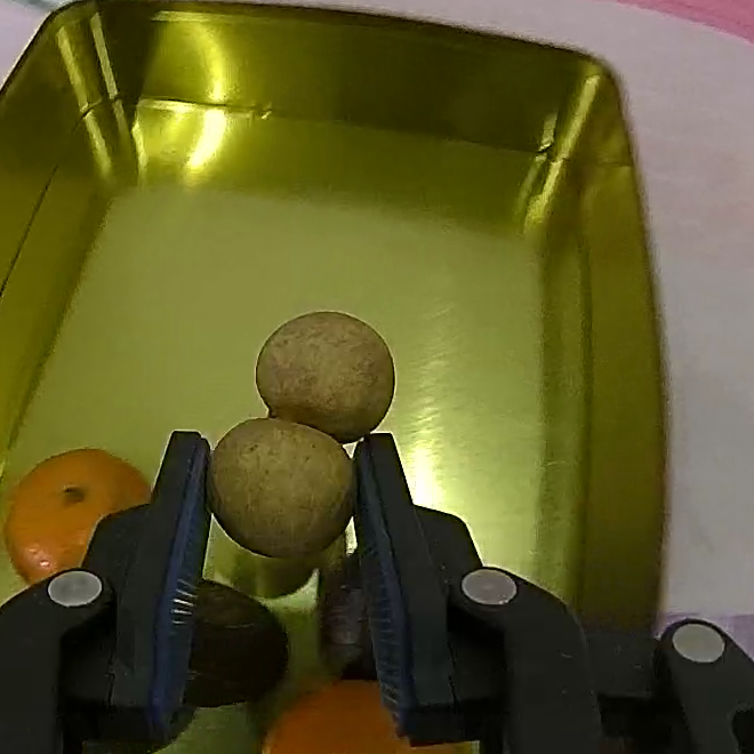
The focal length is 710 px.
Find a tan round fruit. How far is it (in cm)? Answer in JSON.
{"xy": [322, 367], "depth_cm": 12.2}
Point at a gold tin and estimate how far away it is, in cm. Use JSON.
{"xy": [176, 182], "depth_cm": 22.5}
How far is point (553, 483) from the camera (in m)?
0.171
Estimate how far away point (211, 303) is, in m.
0.202
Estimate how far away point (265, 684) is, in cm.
13.4
